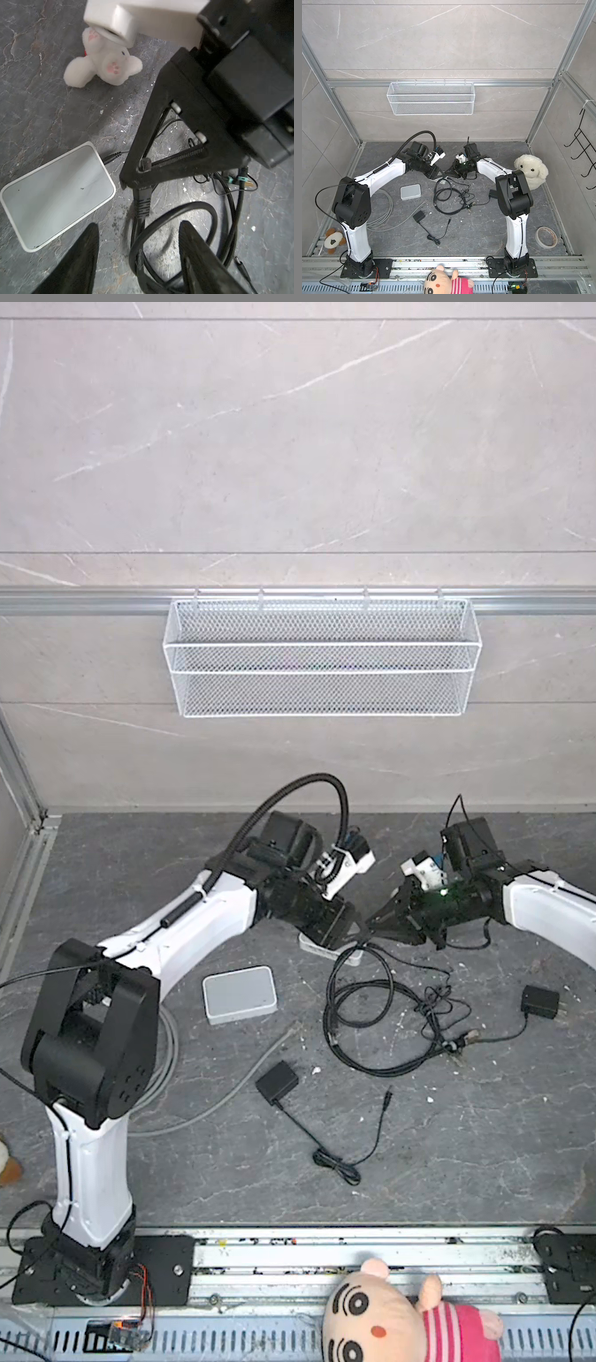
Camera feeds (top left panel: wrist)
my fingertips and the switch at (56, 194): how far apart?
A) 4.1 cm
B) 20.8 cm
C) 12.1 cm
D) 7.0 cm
C
